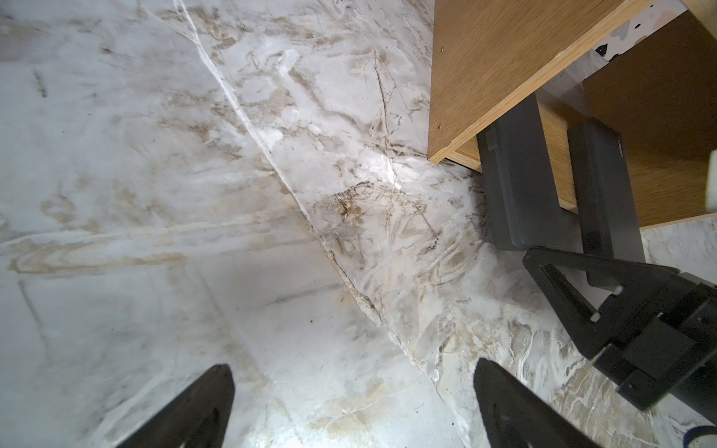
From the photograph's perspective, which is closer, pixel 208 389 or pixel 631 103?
pixel 208 389

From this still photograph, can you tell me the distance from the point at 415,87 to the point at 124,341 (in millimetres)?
309

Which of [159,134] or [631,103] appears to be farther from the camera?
[631,103]

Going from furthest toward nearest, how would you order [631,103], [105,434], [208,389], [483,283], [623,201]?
1. [631,103]
2. [623,201]
3. [483,283]
4. [105,434]
5. [208,389]

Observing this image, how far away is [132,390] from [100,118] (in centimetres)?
15.5

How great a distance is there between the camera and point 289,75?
0.216 metres

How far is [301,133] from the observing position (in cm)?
20.8

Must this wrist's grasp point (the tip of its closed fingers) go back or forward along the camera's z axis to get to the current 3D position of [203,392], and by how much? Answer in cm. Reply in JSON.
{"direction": "back", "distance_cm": 1.8}

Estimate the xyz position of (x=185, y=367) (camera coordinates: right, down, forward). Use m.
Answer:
(-0.099, 0.074, 0.148)

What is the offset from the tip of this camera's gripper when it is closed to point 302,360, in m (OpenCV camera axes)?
(-0.035, 0.031, 0.076)

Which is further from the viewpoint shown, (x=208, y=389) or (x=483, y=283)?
(x=483, y=283)

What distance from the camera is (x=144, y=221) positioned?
0.510 feet

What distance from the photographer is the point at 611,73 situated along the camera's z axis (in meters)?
0.377

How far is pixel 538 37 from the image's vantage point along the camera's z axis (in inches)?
6.04

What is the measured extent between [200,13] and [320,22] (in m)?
0.102

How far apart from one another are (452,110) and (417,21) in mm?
143

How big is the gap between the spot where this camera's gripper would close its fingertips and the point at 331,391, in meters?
0.096

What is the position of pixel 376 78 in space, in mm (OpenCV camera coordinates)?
(23, -145, 252)

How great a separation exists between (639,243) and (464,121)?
27.2 centimetres

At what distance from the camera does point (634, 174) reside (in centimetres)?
33.7

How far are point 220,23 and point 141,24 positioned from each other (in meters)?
0.053

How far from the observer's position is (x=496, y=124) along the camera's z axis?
224 millimetres

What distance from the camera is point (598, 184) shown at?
0.936 feet

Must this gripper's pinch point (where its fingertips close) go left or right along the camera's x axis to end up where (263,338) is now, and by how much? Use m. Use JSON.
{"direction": "left", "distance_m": 0.060}

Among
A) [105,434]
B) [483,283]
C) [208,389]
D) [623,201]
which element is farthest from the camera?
[623,201]

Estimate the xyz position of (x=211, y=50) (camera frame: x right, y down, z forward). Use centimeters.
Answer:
(-11.0, -13.3, 19.5)

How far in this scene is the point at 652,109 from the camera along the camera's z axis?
33.2cm
